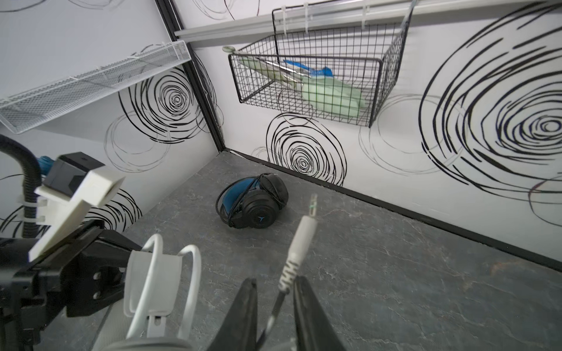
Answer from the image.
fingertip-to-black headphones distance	41.2 centimetres
